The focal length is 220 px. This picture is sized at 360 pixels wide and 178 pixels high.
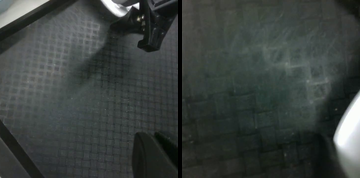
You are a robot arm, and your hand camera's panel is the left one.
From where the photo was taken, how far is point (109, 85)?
339mm

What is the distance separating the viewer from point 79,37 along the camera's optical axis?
0.347 meters

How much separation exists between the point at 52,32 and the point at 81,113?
129mm

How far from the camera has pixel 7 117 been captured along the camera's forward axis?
28.6 cm

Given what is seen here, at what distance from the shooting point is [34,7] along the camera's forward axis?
1.112ft

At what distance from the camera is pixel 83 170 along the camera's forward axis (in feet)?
0.970

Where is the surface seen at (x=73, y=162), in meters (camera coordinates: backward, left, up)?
(-0.295, 0.020, -0.097)

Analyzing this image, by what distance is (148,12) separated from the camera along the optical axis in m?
0.277

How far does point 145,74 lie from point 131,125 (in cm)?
8.6

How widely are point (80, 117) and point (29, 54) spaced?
116 mm

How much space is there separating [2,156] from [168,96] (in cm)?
25.9

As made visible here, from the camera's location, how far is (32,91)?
0.996ft

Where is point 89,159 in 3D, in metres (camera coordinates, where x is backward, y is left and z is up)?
(-0.302, 0.000, -0.095)

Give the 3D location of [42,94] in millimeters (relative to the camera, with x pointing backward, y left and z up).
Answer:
(-307, 64, -7)

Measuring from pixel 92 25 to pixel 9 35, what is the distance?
0.427 feet

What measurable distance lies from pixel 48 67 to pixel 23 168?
0.141m

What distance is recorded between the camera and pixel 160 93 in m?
0.361

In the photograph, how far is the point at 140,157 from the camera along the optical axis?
0.350 ft
